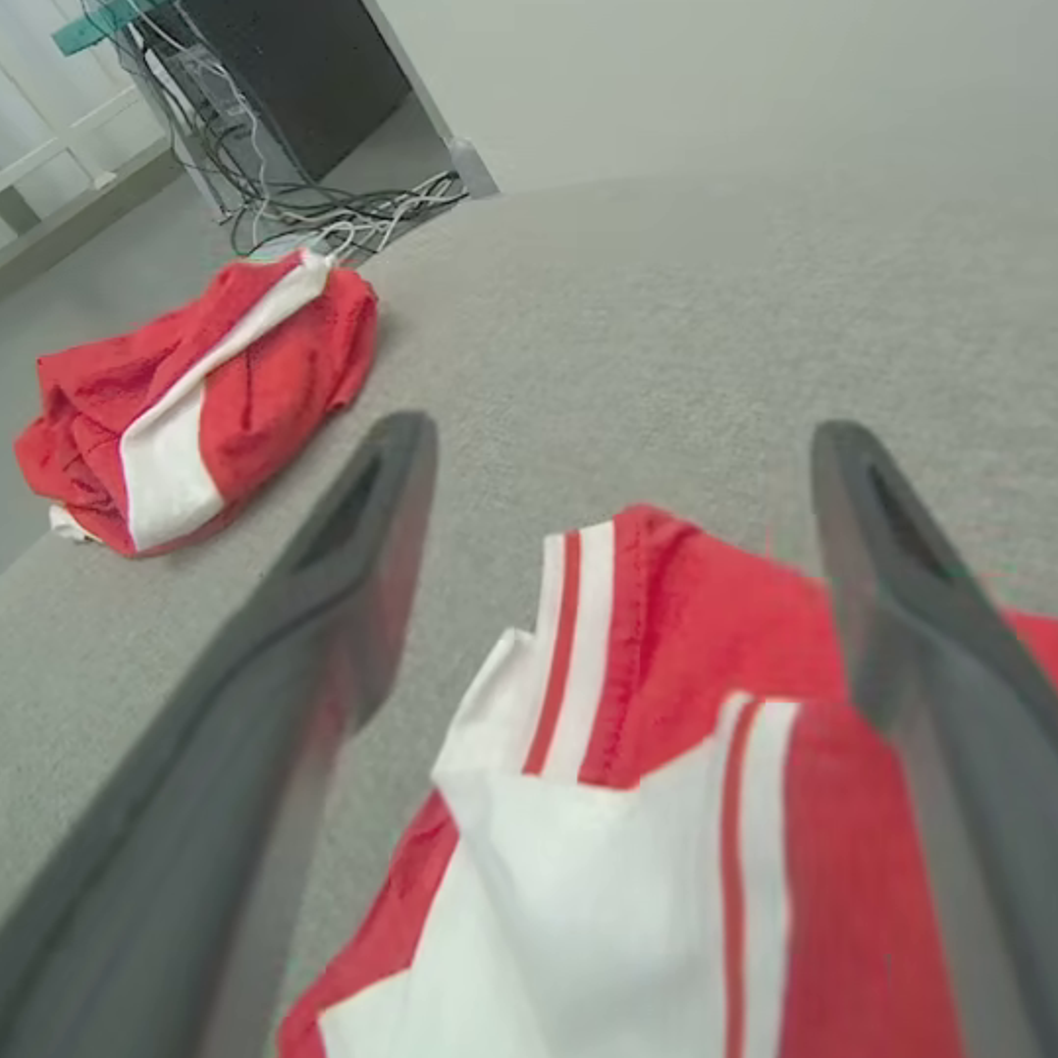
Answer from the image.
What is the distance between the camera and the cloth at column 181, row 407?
0.367m, roughly.
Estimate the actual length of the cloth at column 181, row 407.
Roughly 0.160m at its longest.
